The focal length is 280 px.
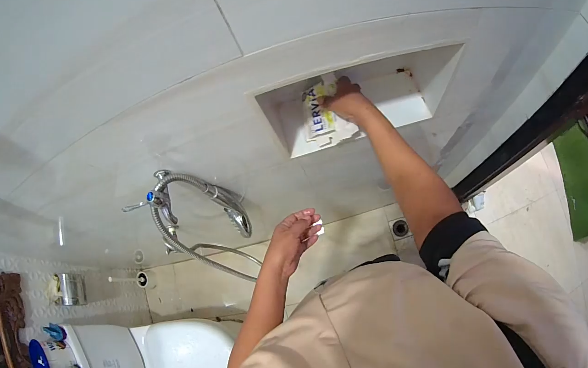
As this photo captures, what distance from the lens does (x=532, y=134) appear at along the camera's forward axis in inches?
19.96

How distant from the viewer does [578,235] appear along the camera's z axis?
102.9cm

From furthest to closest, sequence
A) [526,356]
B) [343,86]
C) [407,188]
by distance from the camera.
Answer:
[343,86] → [407,188] → [526,356]

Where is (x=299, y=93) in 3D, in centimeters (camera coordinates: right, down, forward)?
(0.9, -18.0, 54.0)

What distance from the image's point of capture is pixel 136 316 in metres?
1.44

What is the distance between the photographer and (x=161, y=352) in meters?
1.00

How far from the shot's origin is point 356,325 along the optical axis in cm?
24.9

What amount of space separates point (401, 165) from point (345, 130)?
147 mm

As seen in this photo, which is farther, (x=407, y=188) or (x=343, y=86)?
(x=343, y=86)

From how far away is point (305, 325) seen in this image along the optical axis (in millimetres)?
295

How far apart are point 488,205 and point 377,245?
0.64m

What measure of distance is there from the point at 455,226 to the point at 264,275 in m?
0.30

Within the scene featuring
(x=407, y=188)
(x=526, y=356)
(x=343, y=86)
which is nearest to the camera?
(x=526, y=356)

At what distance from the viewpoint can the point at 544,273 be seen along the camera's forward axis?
0.16 m

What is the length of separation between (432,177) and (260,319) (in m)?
0.34

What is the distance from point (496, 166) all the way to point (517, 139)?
18.8 cm

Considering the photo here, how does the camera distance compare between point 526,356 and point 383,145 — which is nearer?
point 526,356

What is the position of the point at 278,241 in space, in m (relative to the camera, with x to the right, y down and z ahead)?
(-0.025, 0.091, 0.441)

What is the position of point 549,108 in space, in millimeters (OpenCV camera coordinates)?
(543, -163, 402)

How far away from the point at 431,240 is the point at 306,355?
0.749 feet

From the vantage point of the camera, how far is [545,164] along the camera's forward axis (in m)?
1.19

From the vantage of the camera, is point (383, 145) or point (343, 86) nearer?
point (383, 145)

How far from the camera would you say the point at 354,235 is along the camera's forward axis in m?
1.41
